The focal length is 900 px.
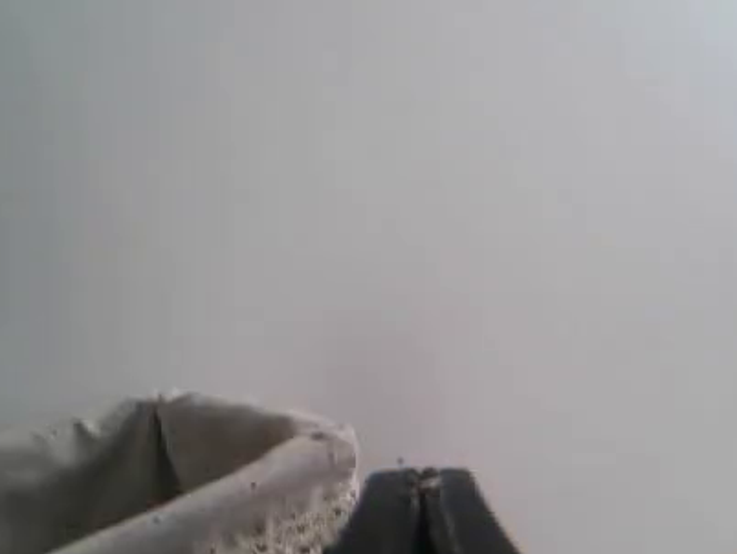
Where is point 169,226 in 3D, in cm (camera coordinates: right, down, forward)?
(-14.4, -3.6, 66.1)

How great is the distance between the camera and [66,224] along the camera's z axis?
2.058ft

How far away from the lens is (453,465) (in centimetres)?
80.1

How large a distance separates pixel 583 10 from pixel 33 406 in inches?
22.76

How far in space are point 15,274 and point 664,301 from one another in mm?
612

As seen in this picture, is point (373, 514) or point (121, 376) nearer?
point (373, 514)

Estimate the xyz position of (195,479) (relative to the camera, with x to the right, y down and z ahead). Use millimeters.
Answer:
(-117, 137, 614)

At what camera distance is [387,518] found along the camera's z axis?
0.10m

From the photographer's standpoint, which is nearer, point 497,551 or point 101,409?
point 497,551

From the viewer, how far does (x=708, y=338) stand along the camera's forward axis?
942mm

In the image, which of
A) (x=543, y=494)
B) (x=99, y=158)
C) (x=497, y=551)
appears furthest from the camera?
(x=543, y=494)

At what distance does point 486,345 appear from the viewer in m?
0.81

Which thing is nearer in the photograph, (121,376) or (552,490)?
(121,376)

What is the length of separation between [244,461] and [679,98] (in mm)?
587

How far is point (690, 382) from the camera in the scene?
3.062 feet

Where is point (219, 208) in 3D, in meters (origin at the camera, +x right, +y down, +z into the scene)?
(-0.111, -0.051, 0.679)

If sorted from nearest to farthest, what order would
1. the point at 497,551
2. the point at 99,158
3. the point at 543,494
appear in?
the point at 497,551 → the point at 99,158 → the point at 543,494

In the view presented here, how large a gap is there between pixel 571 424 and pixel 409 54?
381 mm

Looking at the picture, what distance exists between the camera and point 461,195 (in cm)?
78.2

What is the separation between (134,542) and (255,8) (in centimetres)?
42.3

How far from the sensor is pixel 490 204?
79.8cm

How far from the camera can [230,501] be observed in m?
0.42

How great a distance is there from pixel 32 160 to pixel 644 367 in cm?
60.2
